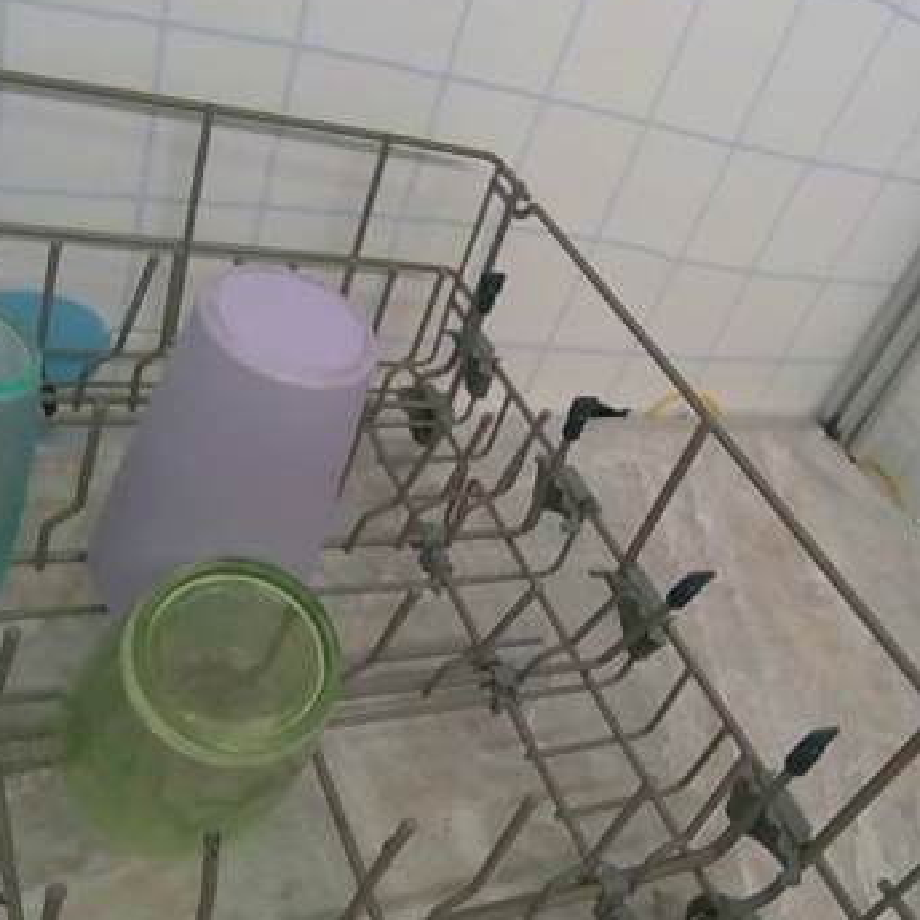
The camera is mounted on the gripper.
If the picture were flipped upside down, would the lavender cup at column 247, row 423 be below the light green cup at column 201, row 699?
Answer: Yes.
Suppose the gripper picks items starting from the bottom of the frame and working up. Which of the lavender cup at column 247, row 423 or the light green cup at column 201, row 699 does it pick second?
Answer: The lavender cup.
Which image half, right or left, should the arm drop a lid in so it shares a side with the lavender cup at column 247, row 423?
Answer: Left.
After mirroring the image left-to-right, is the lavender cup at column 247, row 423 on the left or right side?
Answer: Right.
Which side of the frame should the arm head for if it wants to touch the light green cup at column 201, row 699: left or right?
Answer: Left.
